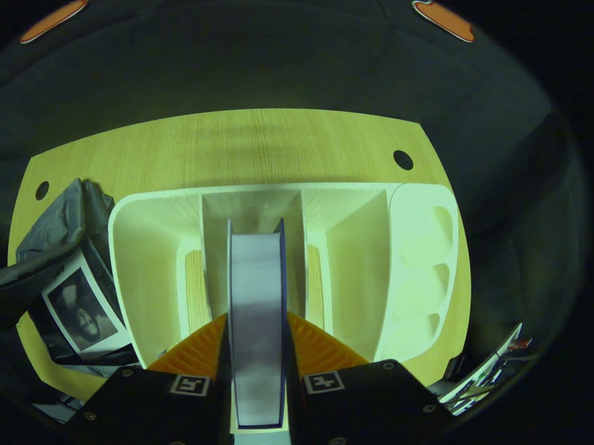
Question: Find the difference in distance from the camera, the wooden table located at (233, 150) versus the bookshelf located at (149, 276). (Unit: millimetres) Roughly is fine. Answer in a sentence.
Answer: The offset in depth of the wooden table located at (233, 150) relative to the bookshelf located at (149, 276) is 175 mm.

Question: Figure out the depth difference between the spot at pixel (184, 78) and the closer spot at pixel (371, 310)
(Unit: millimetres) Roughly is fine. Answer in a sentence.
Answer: From the camera, the spot at pixel (184, 78) is more distant than the spot at pixel (371, 310) by 46 mm.

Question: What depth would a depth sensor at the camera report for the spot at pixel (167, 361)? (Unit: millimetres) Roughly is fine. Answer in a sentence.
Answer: Measured from the camera, the spot at pixel (167, 361) is 71 mm away.

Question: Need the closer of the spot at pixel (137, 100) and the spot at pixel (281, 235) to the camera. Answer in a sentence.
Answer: Of the spot at pixel (137, 100) and the spot at pixel (281, 235), nearest the camera position is the spot at pixel (281, 235).

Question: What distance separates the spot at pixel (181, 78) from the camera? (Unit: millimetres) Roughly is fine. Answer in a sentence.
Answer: The spot at pixel (181, 78) lies at roughly 261 mm from the camera.

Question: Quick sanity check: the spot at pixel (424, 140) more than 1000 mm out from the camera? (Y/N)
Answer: N

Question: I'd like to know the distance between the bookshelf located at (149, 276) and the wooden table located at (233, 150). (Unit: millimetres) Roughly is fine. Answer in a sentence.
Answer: Measured in 3D, the distance from the bookshelf located at (149, 276) to the wooden table located at (233, 150) is 296 mm.

